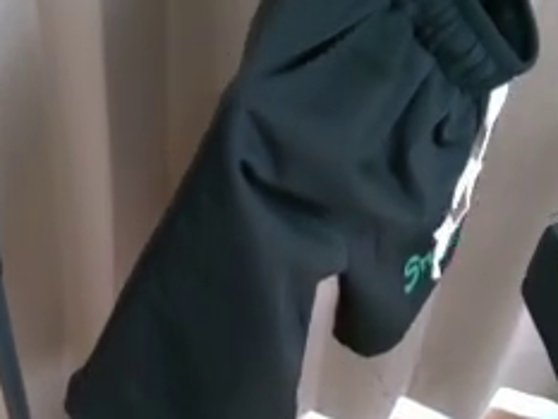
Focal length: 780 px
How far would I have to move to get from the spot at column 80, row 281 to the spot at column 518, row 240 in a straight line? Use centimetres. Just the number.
59
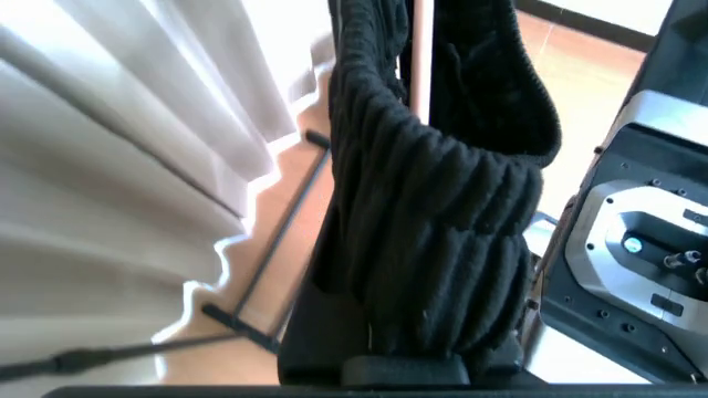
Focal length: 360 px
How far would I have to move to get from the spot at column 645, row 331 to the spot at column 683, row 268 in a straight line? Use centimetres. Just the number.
8
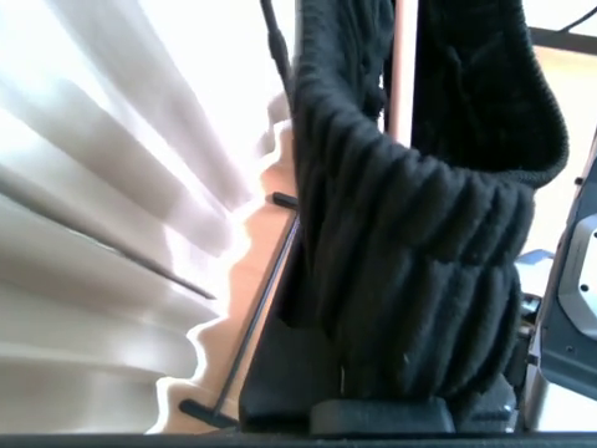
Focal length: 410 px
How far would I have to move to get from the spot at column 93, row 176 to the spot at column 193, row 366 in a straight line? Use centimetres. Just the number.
80
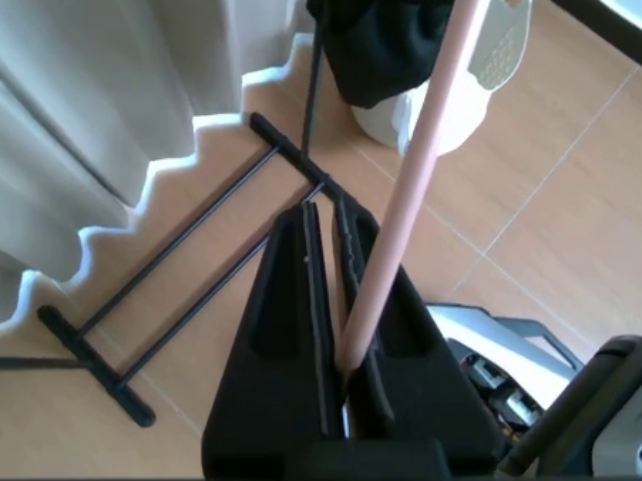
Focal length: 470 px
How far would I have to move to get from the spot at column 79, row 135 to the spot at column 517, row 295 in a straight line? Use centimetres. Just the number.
116
